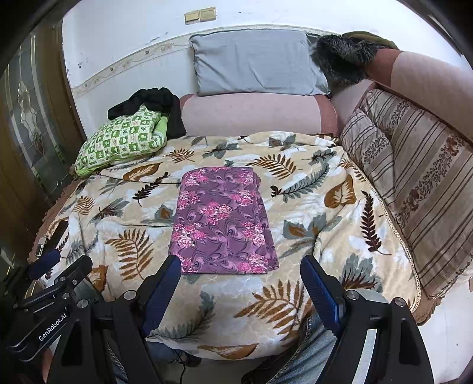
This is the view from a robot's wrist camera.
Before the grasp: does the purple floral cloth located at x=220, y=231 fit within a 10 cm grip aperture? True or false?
false

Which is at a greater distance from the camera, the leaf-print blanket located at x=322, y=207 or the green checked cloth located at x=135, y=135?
the green checked cloth

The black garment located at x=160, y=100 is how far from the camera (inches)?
27.6 in from the camera.

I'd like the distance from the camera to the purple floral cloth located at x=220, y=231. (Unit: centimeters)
38.0 cm.

